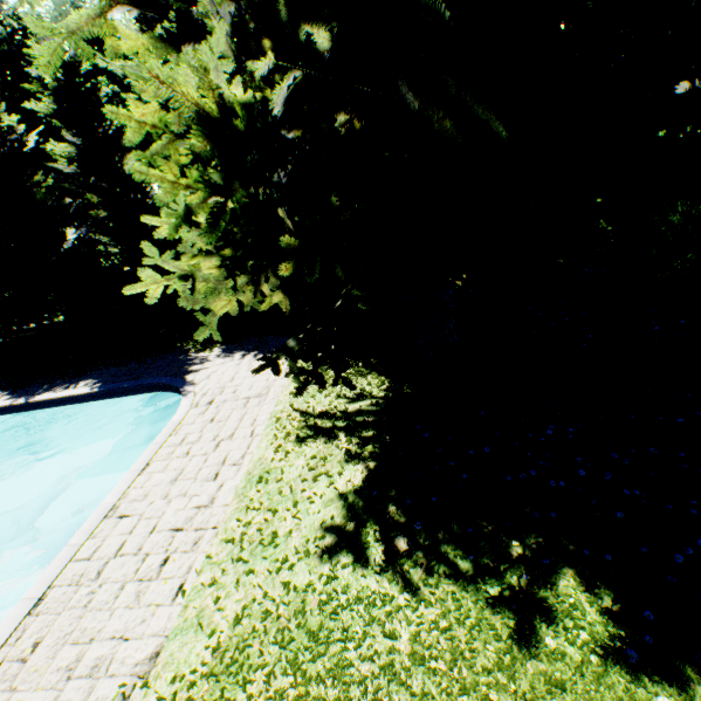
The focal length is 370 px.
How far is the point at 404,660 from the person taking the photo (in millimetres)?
3839

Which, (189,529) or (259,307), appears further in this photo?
(259,307)

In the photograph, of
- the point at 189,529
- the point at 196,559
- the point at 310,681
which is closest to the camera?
the point at 310,681

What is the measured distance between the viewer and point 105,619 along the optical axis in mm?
4966

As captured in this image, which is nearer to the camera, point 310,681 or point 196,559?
point 310,681

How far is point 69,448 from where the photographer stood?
13.3 meters

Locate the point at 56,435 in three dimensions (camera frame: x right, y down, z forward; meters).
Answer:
(-10.13, 2.94, 13.07)

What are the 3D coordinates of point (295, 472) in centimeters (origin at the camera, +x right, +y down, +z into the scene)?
(-98, 215, 669)

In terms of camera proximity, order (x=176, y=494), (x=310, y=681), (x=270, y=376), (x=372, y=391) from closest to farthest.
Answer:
(x=310, y=681)
(x=176, y=494)
(x=372, y=391)
(x=270, y=376)

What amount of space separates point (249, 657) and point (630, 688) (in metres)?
3.68

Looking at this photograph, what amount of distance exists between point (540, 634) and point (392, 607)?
4.98 ft

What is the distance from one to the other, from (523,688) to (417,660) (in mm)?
975

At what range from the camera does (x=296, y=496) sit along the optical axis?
20.2ft

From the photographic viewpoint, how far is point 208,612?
15.6 ft

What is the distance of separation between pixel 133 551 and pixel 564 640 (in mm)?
5866

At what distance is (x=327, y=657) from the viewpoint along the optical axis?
4.00m

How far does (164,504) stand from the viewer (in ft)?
21.9

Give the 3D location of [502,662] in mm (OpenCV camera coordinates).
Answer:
(1463, 3007, 3643)

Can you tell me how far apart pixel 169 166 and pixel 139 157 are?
278 centimetres

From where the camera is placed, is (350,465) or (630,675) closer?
(630,675)

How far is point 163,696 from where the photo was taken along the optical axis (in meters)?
4.00

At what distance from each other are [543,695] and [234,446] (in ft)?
20.1

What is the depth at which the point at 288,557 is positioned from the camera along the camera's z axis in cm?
513
